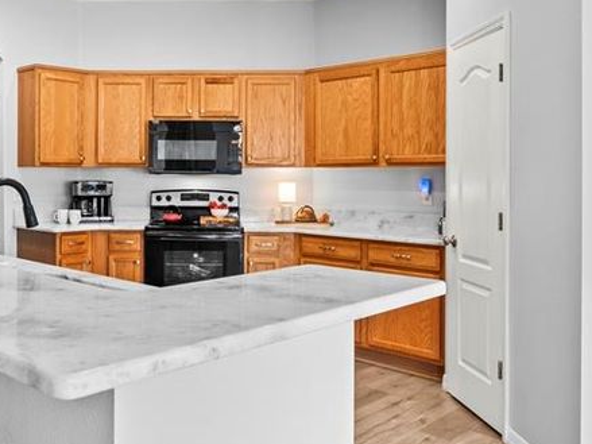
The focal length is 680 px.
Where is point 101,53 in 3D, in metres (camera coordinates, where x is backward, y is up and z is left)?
(-5.57, 1.46, 1.68)

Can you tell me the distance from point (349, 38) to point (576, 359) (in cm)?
340

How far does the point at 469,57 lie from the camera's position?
12.2ft

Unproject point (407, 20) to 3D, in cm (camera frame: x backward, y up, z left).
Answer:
(-515, 152, -82)

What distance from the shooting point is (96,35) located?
5.56m

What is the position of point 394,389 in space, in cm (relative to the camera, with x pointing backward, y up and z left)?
(-427, -99, -56)

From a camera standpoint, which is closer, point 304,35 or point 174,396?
point 174,396

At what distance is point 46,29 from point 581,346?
4490mm

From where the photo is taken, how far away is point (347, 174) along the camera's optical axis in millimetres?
5607

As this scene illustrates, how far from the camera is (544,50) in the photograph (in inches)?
116

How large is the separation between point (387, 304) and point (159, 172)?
4279mm

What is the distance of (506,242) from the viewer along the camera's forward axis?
10.9ft

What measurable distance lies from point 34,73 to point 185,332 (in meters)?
4.54

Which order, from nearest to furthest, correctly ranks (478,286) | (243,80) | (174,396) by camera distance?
(174,396), (478,286), (243,80)

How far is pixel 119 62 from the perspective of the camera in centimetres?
560

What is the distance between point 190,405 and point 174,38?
485 cm

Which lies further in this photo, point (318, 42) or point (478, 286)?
point (318, 42)

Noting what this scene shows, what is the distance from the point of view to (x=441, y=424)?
12.1 ft

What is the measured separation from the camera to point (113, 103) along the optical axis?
5478 millimetres

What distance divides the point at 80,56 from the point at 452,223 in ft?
11.2

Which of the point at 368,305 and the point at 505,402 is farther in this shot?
the point at 505,402

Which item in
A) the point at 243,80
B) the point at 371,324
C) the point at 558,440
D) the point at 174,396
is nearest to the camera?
the point at 174,396

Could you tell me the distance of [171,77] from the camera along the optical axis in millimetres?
5518
